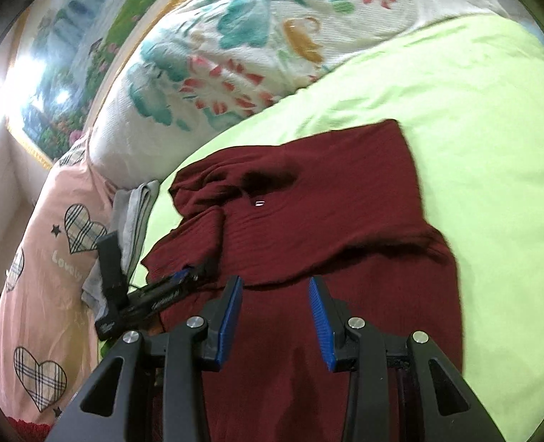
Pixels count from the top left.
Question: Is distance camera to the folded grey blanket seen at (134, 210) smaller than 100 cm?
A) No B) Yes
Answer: B) Yes

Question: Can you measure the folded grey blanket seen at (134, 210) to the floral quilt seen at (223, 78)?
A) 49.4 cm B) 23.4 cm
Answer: A) 49.4 cm

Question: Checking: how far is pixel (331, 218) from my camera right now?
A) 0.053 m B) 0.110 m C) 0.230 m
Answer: C) 0.230 m

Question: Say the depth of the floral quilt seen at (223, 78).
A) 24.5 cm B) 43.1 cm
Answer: B) 43.1 cm

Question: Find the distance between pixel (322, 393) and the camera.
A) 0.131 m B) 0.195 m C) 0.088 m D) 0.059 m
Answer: A) 0.131 m

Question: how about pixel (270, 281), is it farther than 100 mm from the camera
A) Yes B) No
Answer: A) Yes

